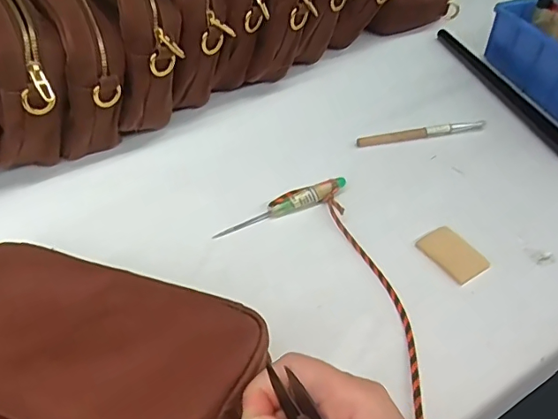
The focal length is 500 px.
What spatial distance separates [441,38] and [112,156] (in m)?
0.422

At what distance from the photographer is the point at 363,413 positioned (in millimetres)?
218

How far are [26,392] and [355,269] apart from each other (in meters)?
0.226

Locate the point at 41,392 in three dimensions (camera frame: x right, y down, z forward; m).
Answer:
(-0.108, 0.083, 0.229)

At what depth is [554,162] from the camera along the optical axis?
1.505 feet

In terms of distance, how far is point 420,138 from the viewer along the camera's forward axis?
1.559 ft

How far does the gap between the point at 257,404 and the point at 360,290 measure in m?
0.147

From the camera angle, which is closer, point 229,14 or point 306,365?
point 306,365

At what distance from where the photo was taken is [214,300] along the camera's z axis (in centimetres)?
27.9

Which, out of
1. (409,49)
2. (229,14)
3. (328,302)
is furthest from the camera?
(409,49)

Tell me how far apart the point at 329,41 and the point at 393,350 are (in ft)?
1.210

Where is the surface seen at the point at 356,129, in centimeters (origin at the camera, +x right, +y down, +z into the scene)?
(7.6, -7.9, 49.6)

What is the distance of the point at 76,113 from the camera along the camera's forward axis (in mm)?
411

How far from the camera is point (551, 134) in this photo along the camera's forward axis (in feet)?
1.558

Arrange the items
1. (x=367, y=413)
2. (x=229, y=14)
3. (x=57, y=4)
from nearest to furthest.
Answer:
(x=367, y=413), (x=57, y=4), (x=229, y=14)

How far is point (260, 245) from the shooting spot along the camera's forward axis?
1.257 ft

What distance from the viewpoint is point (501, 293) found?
1.156 feet

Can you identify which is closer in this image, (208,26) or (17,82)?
(17,82)

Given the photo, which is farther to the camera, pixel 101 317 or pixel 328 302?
pixel 328 302

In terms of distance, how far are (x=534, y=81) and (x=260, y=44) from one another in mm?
294

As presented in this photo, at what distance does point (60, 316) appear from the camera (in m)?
0.260

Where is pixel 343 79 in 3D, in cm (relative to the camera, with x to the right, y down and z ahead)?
(7.1, -14.3, 55.6)

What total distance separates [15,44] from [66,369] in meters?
0.251
